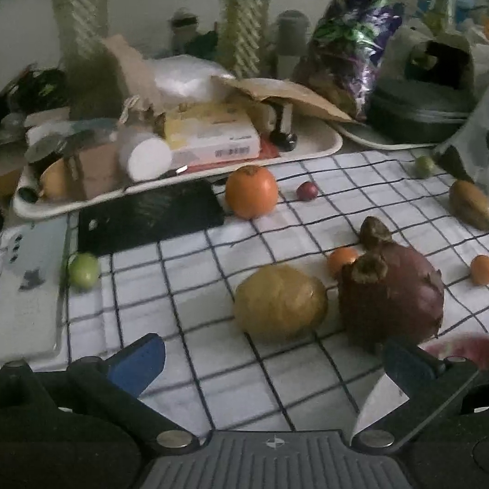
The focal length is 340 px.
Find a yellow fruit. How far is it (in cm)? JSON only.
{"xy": [279, 301], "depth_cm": 21.3}
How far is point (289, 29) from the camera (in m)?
0.684
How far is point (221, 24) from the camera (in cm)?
41.0
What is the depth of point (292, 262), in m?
0.297
